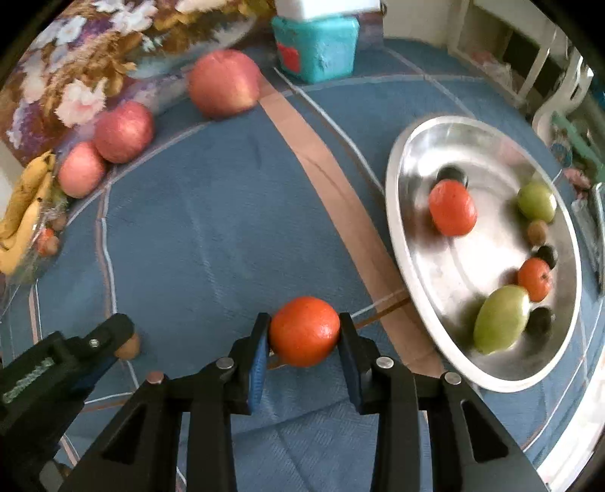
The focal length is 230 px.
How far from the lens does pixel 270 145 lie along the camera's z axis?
17.7 centimetres

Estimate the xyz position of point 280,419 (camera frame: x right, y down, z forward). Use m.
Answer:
(-0.014, 0.102, 0.123)

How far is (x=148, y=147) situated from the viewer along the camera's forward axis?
0.200 m

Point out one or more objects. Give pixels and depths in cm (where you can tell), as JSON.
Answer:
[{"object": "orange", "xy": [304, 331], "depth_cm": 10.4}, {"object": "steel tray", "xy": [411, 242]}]

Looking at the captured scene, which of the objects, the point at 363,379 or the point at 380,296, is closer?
the point at 363,379

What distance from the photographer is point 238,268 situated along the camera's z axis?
151 mm

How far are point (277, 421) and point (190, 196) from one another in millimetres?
179

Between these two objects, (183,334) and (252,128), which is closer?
(183,334)

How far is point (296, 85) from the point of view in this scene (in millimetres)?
210

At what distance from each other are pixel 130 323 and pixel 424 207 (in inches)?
8.98

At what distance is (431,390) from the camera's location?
0.214 ft

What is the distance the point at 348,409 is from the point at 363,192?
0.487 ft

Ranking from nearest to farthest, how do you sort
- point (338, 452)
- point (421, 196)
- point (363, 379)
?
point (363, 379)
point (338, 452)
point (421, 196)

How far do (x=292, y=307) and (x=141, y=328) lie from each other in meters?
0.126

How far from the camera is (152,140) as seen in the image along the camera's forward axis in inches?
8.00

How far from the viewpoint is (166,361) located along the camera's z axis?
5.37 inches

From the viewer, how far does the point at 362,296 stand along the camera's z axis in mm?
142

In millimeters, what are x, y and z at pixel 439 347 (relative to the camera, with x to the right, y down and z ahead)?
(74, 47, 102)
